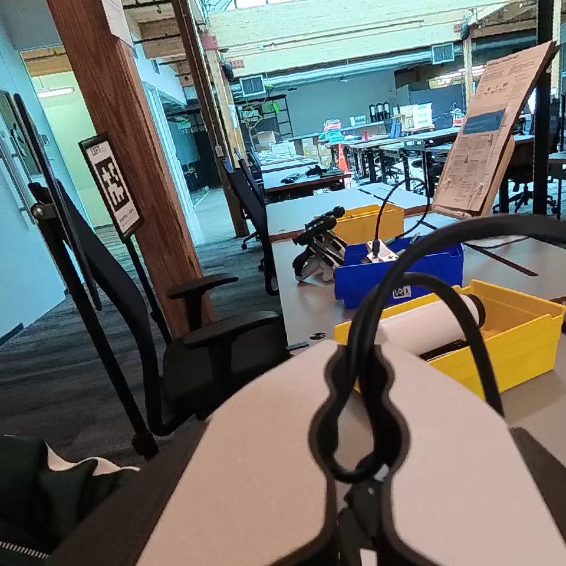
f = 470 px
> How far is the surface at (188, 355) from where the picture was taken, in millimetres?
1555 millimetres
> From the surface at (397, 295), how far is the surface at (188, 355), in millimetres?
795 millimetres
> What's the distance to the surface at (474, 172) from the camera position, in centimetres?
136.0 centimetres
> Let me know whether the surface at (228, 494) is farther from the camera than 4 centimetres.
yes
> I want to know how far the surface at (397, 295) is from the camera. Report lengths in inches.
39.8 inches
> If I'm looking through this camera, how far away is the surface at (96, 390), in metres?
2.865 metres
